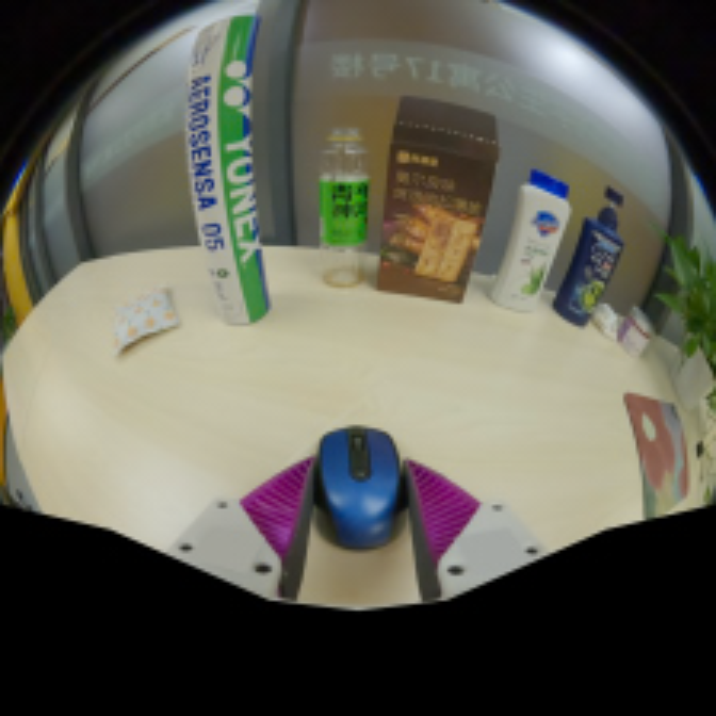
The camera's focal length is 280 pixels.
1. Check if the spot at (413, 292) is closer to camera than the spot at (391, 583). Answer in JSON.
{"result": false}
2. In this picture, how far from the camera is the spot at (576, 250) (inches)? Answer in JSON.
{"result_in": 11}
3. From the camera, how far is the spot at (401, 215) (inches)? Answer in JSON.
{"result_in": 11}
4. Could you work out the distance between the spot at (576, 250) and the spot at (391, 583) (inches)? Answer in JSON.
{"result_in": 18}
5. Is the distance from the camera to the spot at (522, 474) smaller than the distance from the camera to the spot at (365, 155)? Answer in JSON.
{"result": true}
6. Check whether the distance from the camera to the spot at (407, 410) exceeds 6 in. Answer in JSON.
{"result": true}
